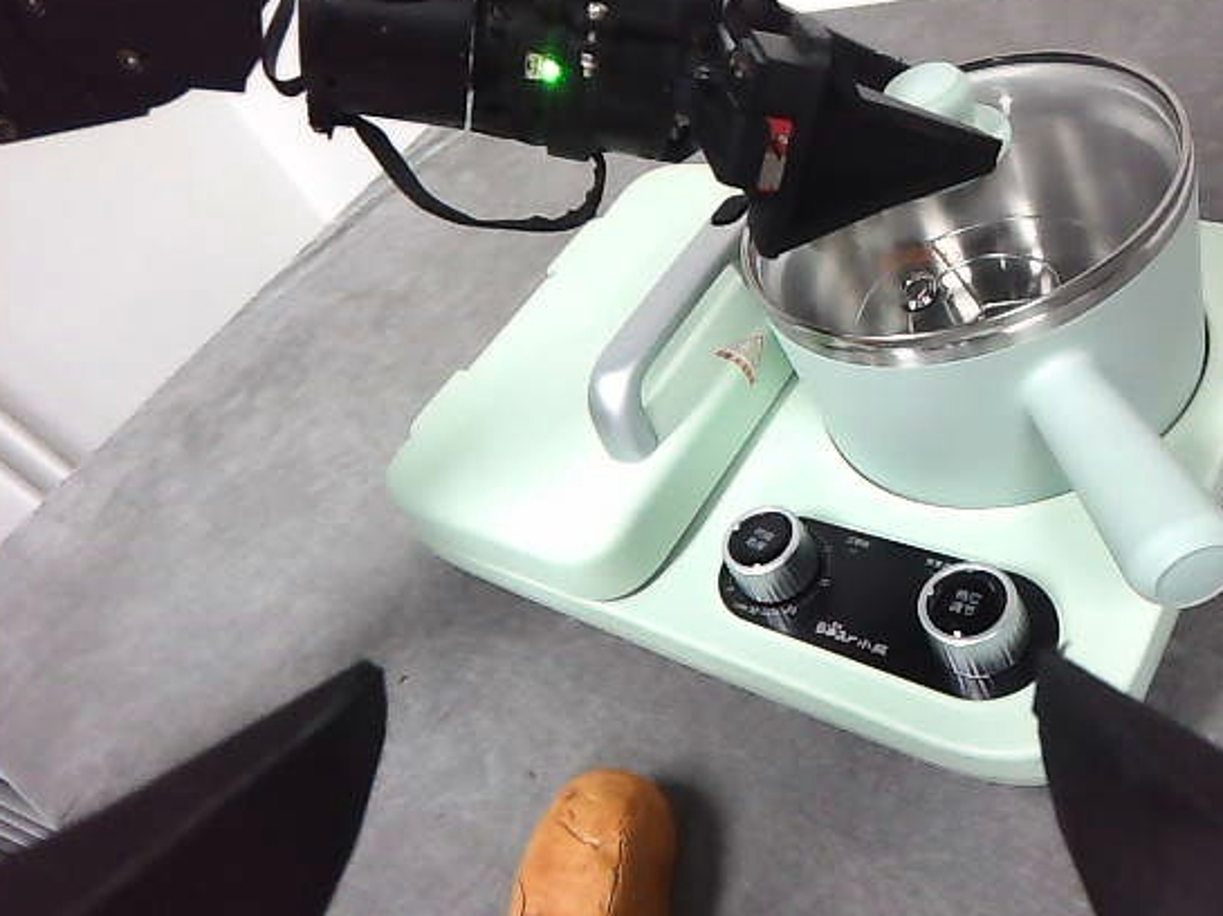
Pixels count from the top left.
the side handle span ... 8.6 centimetres.
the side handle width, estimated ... 2.9 centimetres.
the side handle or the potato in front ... The side handle.
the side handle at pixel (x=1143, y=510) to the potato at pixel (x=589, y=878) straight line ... 22.1 centimetres.
